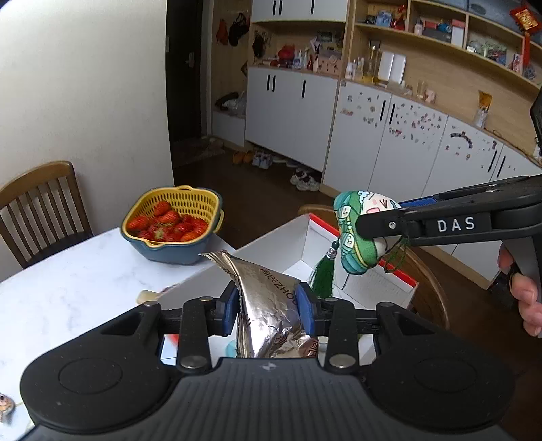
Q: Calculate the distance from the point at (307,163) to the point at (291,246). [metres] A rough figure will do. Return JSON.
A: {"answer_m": 1.8}
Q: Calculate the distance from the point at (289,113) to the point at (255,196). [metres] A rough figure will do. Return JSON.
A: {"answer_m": 0.8}
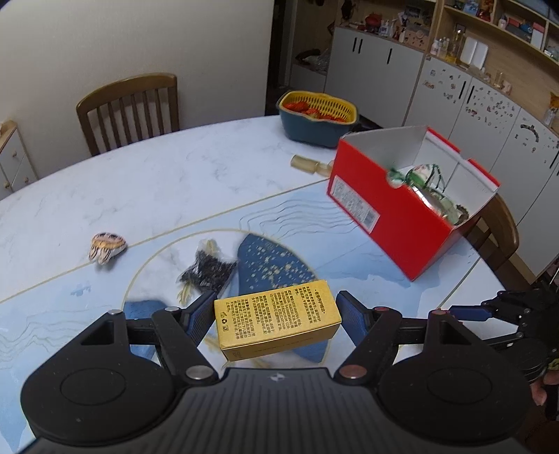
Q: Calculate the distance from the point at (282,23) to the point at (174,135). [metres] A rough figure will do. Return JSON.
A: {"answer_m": 2.8}
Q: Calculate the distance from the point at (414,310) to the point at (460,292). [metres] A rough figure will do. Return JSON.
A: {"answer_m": 0.1}
